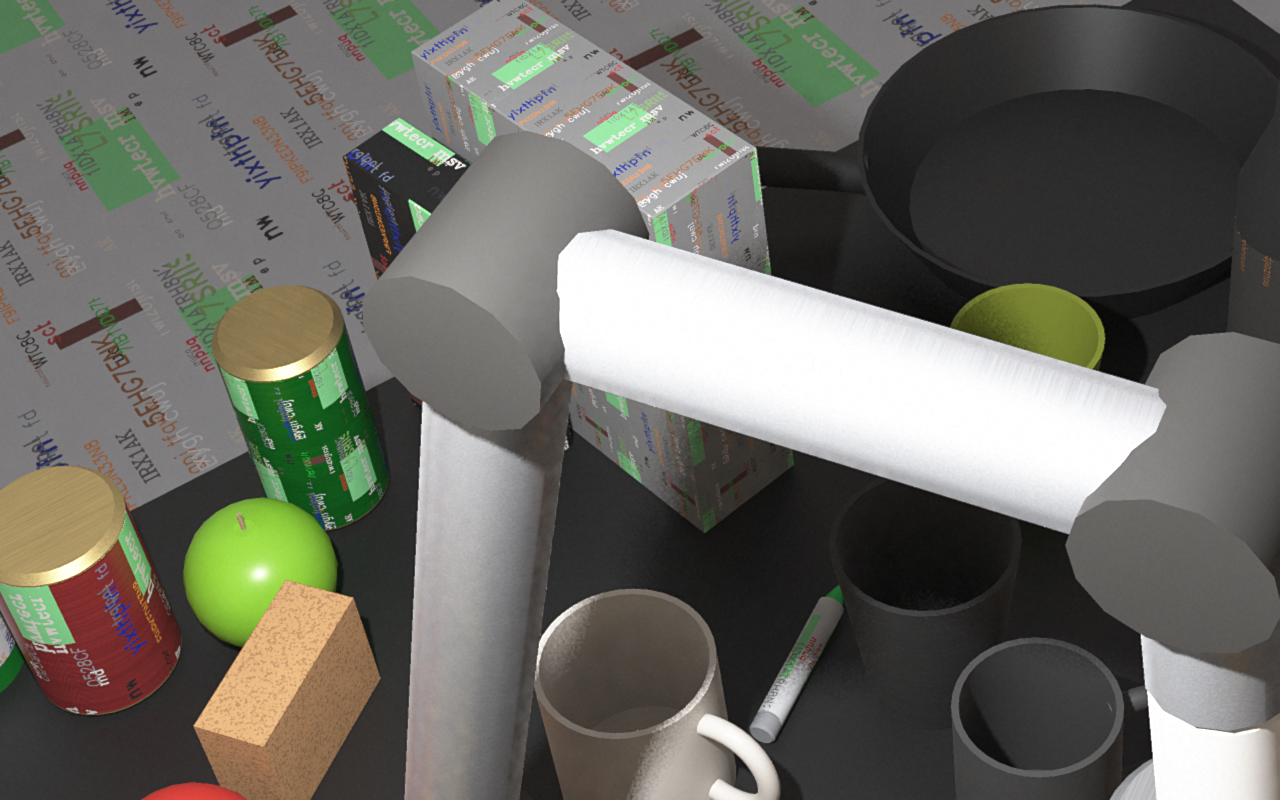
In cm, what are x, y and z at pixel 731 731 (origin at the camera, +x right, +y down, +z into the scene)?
(4.0, 14.3, 105.2)

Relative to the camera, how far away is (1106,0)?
9.201ft

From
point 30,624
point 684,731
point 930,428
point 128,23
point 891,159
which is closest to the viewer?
point 930,428

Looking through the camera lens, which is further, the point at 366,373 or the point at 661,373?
the point at 366,373

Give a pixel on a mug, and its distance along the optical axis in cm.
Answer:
(1040,724), 108.2 cm

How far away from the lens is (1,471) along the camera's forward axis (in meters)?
2.51

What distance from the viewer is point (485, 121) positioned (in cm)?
115.5

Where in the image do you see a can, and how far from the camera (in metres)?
[83,591], 1.134 metres

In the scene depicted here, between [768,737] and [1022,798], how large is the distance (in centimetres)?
16.2

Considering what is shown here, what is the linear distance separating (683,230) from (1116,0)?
6.003ft

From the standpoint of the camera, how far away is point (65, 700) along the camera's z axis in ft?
3.91

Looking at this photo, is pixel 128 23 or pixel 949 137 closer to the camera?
pixel 949 137

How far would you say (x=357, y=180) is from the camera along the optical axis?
3.916 feet

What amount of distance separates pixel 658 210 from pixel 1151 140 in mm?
422

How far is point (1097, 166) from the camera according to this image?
1.38 metres

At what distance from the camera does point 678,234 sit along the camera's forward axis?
109.2cm

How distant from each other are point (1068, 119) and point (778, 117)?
52.92 inches

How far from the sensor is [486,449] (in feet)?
2.38

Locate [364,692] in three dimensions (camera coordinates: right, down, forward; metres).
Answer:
(-0.134, 0.142, 1.181)
